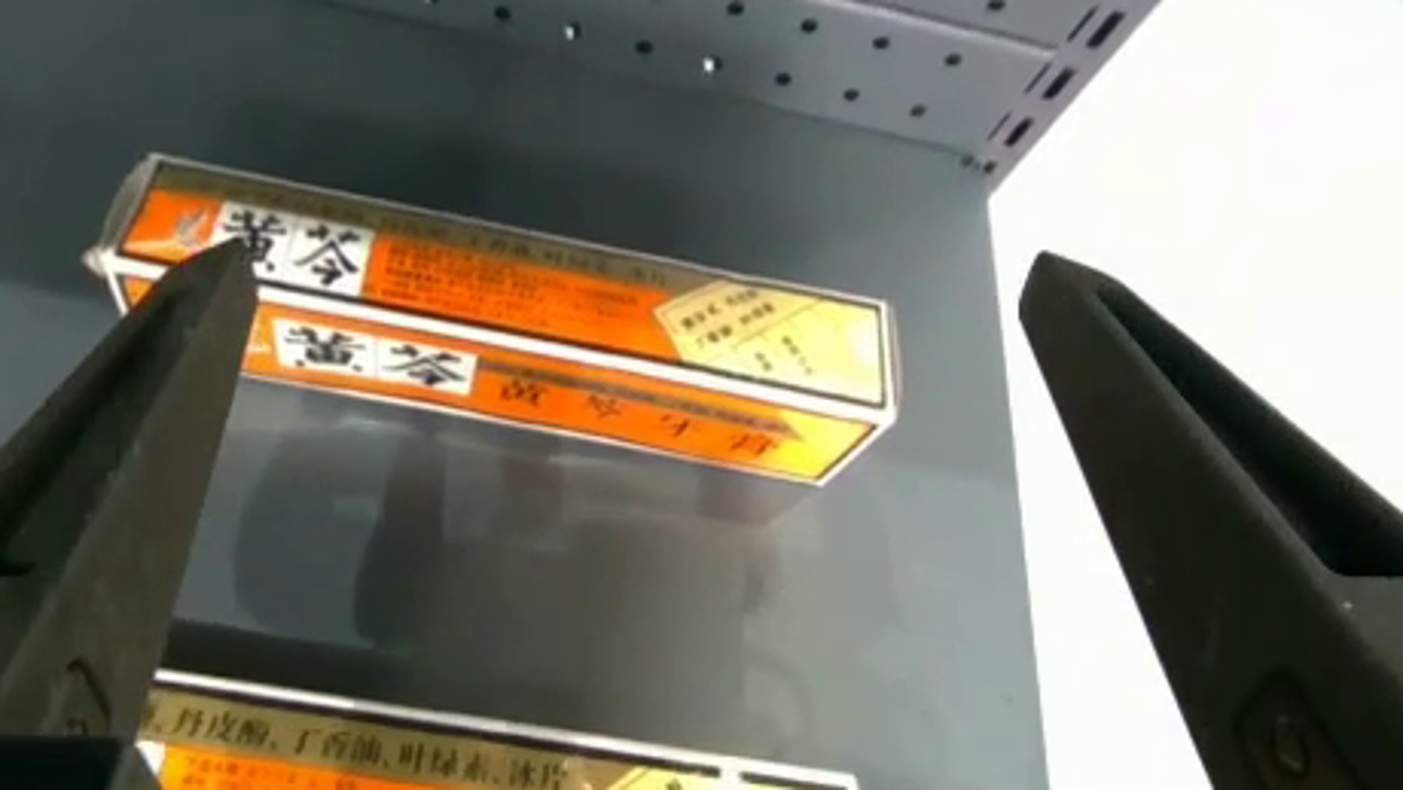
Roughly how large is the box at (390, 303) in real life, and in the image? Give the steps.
Physical size ≈ 19.4 cm
Opposite edges: (99, 244), (894, 405)
Size in pixels = √((894 - 99)² + (405 - 244)²) = 811 px
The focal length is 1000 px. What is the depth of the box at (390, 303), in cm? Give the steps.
Depth = focal length × physical size / size in pixels = 1000 × 19.4 / 811 = 23.9 cm
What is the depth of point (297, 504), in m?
0.26
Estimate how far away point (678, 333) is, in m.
0.24
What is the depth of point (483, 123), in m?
0.33
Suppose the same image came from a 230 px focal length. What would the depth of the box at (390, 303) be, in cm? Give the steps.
Depth = focal length × physical size / size in pixels = 230 × 19.4 / 811 = 5.5 cm
